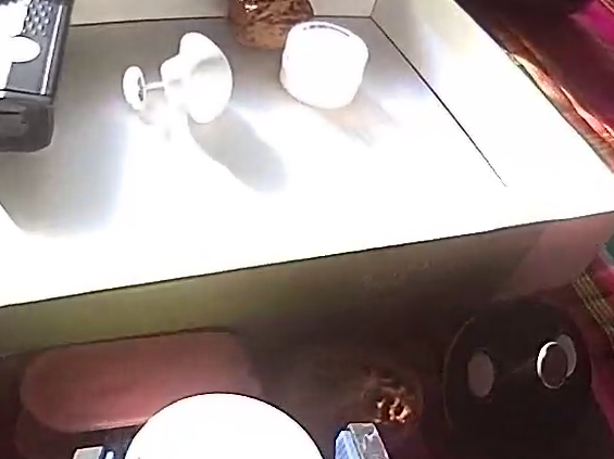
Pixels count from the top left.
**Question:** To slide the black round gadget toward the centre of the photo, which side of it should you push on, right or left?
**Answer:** Right

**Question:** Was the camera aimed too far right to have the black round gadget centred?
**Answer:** No

